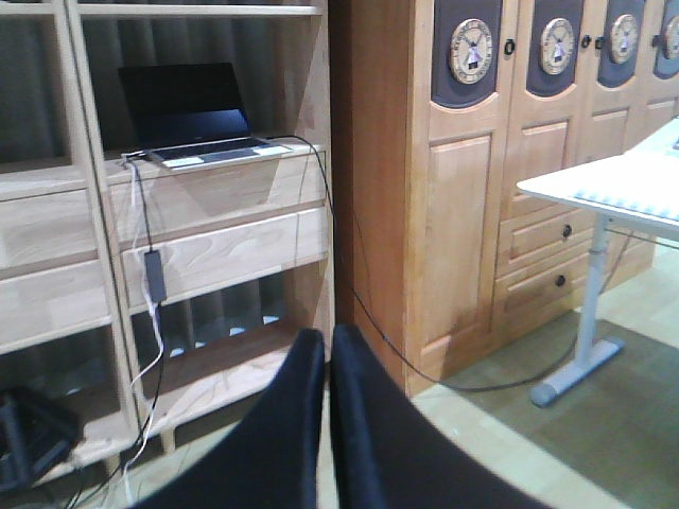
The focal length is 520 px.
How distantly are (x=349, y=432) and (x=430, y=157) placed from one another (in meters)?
1.340

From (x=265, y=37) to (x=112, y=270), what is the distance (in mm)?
858

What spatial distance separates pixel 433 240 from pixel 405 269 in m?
0.116

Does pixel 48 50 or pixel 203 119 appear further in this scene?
pixel 203 119

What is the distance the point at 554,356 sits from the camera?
70.62 inches

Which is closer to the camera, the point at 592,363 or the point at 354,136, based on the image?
the point at 354,136

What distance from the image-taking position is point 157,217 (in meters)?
1.180

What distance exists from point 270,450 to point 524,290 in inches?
75.13

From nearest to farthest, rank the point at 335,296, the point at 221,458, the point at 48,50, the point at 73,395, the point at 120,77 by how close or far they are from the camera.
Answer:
the point at 221,458 < the point at 48,50 < the point at 120,77 < the point at 73,395 < the point at 335,296

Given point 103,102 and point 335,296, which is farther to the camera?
point 335,296

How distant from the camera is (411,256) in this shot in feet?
4.729

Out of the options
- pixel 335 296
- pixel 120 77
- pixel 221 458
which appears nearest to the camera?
pixel 221 458

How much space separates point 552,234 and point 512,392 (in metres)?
0.585

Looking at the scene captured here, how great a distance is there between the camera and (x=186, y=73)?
1.373 m

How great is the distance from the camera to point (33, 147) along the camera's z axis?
4.318 feet

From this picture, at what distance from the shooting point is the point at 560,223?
6.144 feet

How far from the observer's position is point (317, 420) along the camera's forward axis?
8.1 centimetres

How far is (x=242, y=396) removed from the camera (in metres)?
1.471

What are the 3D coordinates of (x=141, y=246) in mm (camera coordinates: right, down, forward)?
(-413, 28, 1173)

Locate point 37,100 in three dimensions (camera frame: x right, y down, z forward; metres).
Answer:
(-0.708, -0.327, 1.296)

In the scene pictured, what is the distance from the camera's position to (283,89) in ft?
4.973

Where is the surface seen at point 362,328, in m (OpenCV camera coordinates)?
(0.111, 0.304, 1.691)

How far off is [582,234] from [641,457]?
87.2 cm
